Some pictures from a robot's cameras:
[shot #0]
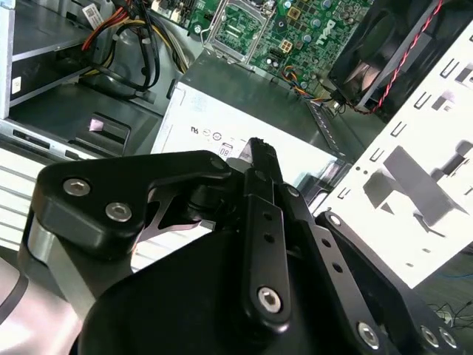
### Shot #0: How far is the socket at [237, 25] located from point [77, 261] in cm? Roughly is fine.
About 30 cm, straight-line.

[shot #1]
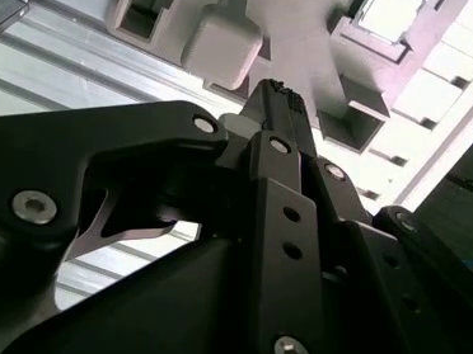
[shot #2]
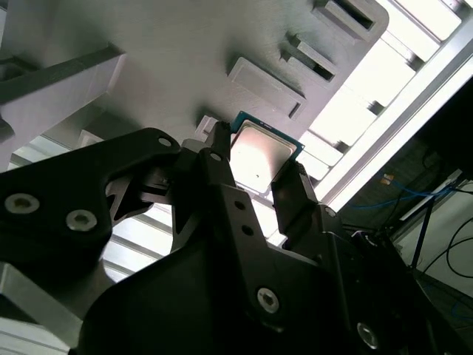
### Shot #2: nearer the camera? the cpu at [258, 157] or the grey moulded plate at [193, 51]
That would be the cpu.

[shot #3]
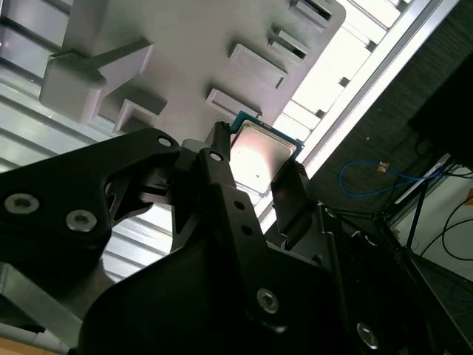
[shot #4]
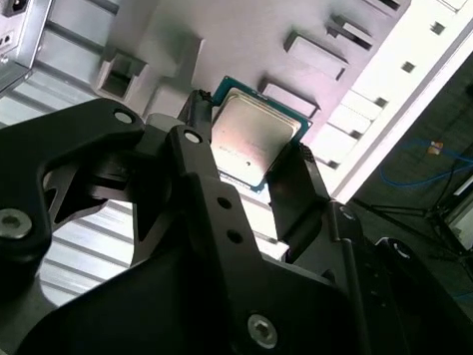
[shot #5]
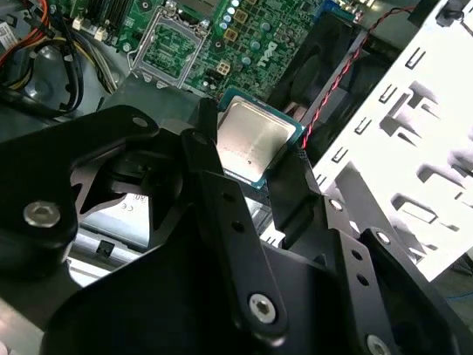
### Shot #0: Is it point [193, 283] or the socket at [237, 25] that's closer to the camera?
Should be point [193, 283].

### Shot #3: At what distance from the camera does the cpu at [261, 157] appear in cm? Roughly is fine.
Maybe 15 cm.

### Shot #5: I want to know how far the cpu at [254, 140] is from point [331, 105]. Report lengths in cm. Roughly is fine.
It comes to 8 cm.

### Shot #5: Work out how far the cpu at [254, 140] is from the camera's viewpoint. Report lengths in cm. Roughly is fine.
Somewhere near 15 cm.

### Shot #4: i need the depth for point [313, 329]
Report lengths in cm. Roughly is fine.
Close to 8 cm.

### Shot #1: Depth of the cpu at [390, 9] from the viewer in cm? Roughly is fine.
Depth: 33 cm.

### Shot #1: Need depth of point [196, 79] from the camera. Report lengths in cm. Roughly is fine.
It's 38 cm away.

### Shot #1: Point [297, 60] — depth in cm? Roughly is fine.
Close to 36 cm.

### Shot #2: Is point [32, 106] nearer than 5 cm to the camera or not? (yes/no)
no

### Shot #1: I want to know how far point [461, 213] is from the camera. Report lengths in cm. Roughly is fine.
Maybe 149 cm.

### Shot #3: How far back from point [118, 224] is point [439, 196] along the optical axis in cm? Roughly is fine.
It's 81 cm farther away.

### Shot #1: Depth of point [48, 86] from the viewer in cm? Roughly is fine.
Around 39 cm.

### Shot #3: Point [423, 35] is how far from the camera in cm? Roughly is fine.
Roughly 28 cm from the viewpoint.

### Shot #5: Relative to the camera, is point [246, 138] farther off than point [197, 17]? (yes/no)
no

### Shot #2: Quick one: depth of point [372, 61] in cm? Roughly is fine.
I'd say 21 cm.

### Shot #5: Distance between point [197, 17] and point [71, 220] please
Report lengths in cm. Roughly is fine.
Close to 29 cm.

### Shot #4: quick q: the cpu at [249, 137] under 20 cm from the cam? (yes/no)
yes

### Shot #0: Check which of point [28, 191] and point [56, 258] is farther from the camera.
Point [28, 191] sits farther back.

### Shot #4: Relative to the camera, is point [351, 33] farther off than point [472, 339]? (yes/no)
yes

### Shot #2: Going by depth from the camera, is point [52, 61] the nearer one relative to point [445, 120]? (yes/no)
yes

